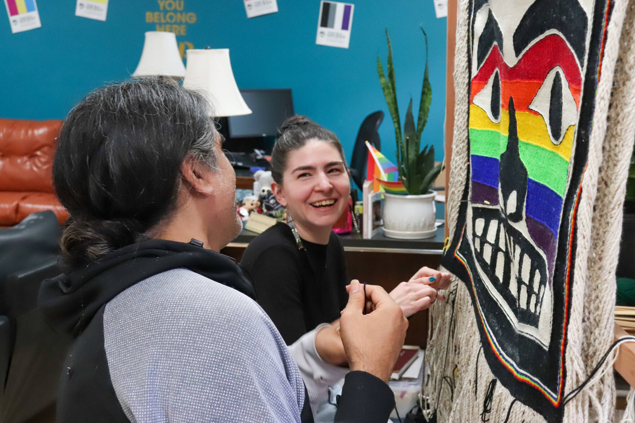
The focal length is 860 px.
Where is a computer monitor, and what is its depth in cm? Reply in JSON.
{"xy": [261, 113], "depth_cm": 459.1}
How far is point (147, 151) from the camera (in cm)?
147.4
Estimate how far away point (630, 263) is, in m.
1.533
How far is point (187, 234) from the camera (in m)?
1.536
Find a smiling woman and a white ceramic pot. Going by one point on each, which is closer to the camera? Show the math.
Smiling woman: pixel (314, 248), depth ≈ 210.6 cm
White ceramic pot: pixel (409, 215), depth ≈ 244.4 cm
Depths: 210.6 < 244.4
Closer to the camera: smiling woman
